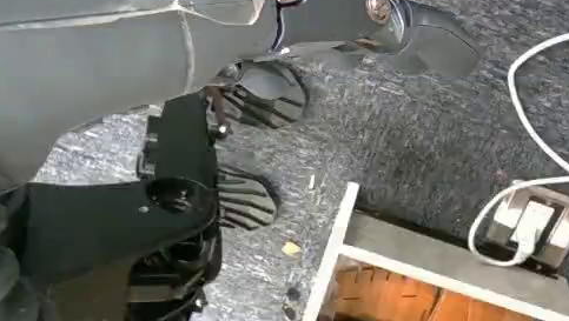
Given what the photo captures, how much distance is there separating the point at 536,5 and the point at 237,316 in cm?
81.9

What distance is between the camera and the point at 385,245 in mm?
792

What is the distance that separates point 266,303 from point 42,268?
75.9 centimetres

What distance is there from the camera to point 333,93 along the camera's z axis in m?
0.836

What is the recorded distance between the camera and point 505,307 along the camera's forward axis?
0.741 meters

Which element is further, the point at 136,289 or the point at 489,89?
the point at 489,89

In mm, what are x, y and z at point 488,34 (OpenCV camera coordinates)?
(303, -188, 726)

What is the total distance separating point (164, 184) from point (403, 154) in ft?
1.580

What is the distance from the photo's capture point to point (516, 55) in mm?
722

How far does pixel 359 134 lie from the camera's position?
33.38 inches

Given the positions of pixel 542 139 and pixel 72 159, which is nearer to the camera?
pixel 542 139

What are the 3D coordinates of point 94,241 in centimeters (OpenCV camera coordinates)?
(-12.9, 5.7, 36.6)

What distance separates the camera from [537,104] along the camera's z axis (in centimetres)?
73.6

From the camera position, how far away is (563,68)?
0.707 metres

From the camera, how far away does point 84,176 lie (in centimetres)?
106.4

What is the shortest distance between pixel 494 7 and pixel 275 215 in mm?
516

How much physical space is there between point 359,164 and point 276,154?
0.495 ft

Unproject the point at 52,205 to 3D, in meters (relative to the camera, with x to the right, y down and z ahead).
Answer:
(-0.164, 0.033, 0.384)

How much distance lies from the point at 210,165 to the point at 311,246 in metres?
0.474

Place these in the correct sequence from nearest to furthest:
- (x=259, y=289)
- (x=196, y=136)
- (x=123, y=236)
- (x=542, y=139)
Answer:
(x=123, y=236) → (x=196, y=136) → (x=542, y=139) → (x=259, y=289)

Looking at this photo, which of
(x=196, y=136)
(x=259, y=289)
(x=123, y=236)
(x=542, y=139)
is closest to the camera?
(x=123, y=236)

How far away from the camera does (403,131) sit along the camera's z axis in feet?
2.694

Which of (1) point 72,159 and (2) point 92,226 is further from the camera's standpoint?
(1) point 72,159
